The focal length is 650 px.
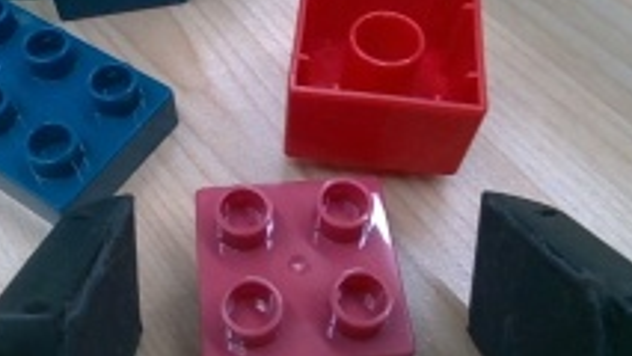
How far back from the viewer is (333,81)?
120 mm

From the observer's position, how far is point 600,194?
0.413 feet

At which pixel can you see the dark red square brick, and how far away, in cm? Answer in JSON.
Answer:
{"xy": [301, 280], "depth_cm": 10.1}

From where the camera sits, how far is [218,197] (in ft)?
0.335

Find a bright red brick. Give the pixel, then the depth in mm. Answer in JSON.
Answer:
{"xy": [387, 66], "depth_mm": 109}

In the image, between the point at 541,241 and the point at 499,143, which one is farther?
the point at 499,143

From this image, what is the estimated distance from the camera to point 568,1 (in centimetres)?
15.3

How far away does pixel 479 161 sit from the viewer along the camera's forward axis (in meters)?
0.128

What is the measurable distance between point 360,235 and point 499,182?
0.119 feet

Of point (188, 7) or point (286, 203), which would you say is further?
point (188, 7)

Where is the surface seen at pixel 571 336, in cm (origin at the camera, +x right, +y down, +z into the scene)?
(2.8, 1.7, 7.3)

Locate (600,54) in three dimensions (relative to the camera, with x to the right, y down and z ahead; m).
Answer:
(0.061, -0.026, 0.145)

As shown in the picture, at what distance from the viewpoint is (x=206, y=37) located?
140mm

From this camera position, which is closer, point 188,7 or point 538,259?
point 538,259

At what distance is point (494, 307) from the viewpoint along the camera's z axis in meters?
0.089

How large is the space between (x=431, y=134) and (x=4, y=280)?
7.7 cm

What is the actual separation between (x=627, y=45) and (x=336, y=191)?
8.2cm

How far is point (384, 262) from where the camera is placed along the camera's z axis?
0.339 feet
